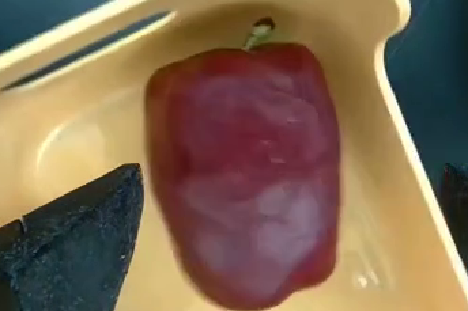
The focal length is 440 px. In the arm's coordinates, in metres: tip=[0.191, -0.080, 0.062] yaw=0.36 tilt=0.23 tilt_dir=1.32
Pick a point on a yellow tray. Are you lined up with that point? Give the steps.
Yellow tray: at (385, 132)
Going straight down, the gripper lands at: (283, 168)
Gap right in the image ≈ 0.034 m
Gap up in the image ≈ 0.006 m
Image right, in the arm's axes = (cos(yaw), sin(yaw)) = (cos(0.36), sin(0.36)) = (0.936, 0.352)
Image up, in the arm's axes = (-sin(yaw), cos(yaw)) = (-0.352, 0.936)
Move = gap right × image right + gap up × image up = 0.034 × (0.936, 0.352) + 0.006 × (-0.352, 0.936) = (0.030, 0.018) m
Target = tip + move = (0.191, -0.080) + (0.030, 0.018) = (0.221, -0.062) m
Length of the move = √(0.030² + 0.018²) = 0.035 m
Lined up (within 0.02 m)? 0.035 ≥ 0.02, so no
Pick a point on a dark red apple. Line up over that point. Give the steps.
Dark red apple: at (246, 171)
Going straight down, the gripper lands at: (283, 168)
Gap right in the image ≈ -0.010 m
Gap up in the image ≈ -0.002 m
Image right, in the arm's axes = (cos(yaw), sin(yaw)) = (cos(0.36), sin(0.36)) = (0.936, 0.352)
Image up, in the arm's axes = (-sin(yaw), cos(yaw)) = (-0.352, 0.936)
Move = gap right × image right + gap up × image up = -0.010 × (0.936, 0.352) + (-0.002) × (-0.352, 0.936) = (-0.009, -0.005) m
Target = tip + move = (0.191, -0.080) + (-0.009, -0.005) = (0.182, -0.085) m
Length of the move = √((-0.009)² + (-0.005)²) = 0.010 m
Lined up before the move (within 0.02 m)? 0.010 < 0.02, so yes
